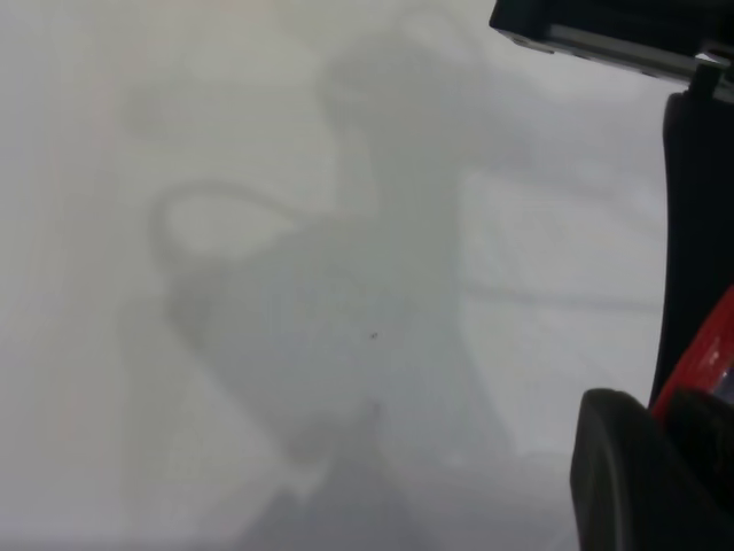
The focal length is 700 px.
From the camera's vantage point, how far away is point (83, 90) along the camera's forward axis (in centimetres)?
27.1

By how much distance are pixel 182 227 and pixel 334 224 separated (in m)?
0.059

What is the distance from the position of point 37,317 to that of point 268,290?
0.254 feet

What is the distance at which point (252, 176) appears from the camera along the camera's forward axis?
0.278 meters

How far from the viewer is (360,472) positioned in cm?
24.6

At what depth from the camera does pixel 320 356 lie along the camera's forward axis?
25.9 centimetres

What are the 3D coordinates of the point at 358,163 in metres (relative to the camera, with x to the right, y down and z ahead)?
(-0.007, -0.051, 0.299)

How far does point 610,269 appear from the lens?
0.328 m

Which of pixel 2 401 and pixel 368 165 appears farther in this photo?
pixel 368 165

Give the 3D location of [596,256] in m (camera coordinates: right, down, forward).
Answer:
(0.103, -0.013, 0.328)

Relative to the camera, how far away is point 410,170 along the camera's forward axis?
30.8 centimetres

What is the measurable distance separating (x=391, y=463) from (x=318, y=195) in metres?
0.110

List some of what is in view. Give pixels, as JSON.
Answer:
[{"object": "red strip", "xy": [692, 375]}]

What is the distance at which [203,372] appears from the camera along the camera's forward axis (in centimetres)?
24.3

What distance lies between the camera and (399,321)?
277mm

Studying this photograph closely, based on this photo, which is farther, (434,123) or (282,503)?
(434,123)

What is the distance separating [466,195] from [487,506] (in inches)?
5.23
